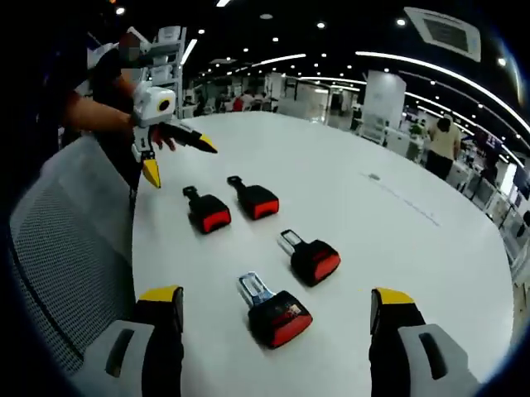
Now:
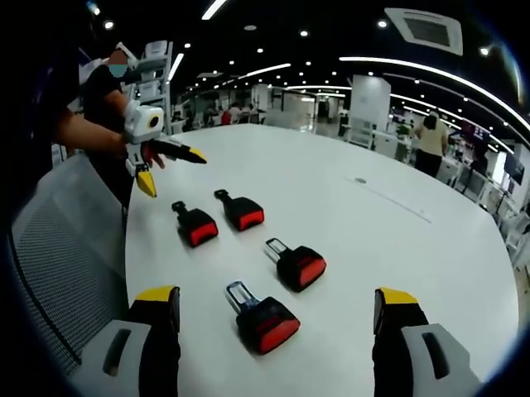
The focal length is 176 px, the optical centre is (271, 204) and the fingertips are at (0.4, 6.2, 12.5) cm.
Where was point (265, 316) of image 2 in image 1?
[279, 310]
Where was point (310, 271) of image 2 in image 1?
[324, 266]
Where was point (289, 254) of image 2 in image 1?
[304, 247]
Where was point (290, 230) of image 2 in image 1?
[305, 222]
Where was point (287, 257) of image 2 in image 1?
[302, 250]
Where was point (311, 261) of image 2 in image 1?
[327, 256]
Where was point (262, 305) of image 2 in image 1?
[275, 299]
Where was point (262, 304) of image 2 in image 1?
[276, 298]
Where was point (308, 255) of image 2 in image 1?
[324, 249]
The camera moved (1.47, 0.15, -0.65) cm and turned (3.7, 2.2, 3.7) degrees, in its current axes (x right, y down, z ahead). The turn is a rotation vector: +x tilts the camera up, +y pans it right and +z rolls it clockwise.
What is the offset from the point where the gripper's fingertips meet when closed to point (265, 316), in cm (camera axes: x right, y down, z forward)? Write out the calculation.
Match in image 1: (279, 310)
Lens distortion: too large to triangulate
Depth ≈ 14.0 cm
Right of the camera ≈ -0.5 cm
Down from the camera ≈ 10.5 cm
From the fingertips = (right, down, depth) - fingertips = (-0.5, 10.5, 14.0) - (0.4, 6.2, 12.5) = (-0.9, 4.3, 1.5) cm
Would the fingertips close on that exact spot? no
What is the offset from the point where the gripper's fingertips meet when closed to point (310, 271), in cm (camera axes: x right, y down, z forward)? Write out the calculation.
Match in image 1: (324, 266)
Lens distortion: too large to triangulate
Depth ≈ 19.3 cm
Right of the camera ≈ 4.6 cm
Down from the camera ≈ 8.0 cm
From the fingertips = (right, down, depth) - fingertips = (4.6, 8.0, 19.3) - (0.4, 6.2, 12.5) = (4.2, 1.8, 6.8) cm
Would the fingertips close on that exact spot? no
